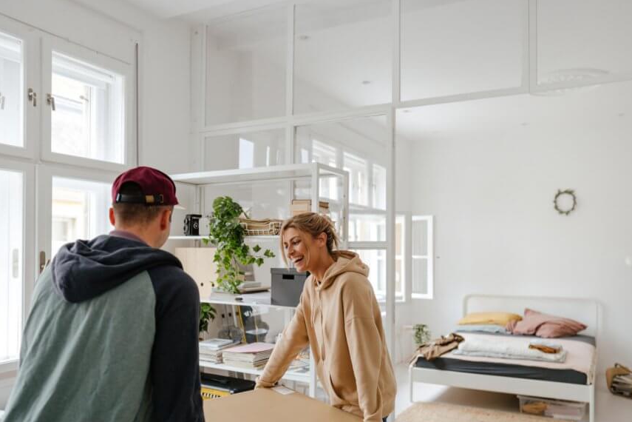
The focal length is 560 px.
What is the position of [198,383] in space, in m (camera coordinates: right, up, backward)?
(-0.25, -0.37, -1.21)

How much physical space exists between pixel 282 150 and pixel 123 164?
3.22 ft

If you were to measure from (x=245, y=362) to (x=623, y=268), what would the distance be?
4.81m

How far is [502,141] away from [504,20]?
13.3 feet

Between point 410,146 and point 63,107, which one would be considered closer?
point 63,107

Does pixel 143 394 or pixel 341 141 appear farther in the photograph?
pixel 341 141

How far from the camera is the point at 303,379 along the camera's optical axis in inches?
120

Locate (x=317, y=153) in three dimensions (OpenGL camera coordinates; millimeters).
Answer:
(11, 360, -3527)

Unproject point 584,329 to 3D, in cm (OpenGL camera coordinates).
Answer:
(301, -133, -609)

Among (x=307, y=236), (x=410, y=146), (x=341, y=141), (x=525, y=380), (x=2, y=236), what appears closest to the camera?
(x=307, y=236)

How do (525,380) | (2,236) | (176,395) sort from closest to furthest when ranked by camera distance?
(176,395), (2,236), (525,380)

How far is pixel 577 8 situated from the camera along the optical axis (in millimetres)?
2856

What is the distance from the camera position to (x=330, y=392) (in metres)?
1.91

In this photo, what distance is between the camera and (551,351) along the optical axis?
482cm

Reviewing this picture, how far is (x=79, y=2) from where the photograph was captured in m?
3.24

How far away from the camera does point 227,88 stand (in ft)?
13.1

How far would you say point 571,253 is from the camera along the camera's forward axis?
6.40m

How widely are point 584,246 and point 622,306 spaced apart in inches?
30.2

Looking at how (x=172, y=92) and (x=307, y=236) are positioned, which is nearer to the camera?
(x=307, y=236)

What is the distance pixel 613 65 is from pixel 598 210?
398cm

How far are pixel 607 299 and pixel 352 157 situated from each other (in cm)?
432

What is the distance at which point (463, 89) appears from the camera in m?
3.08

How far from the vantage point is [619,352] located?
6.00m
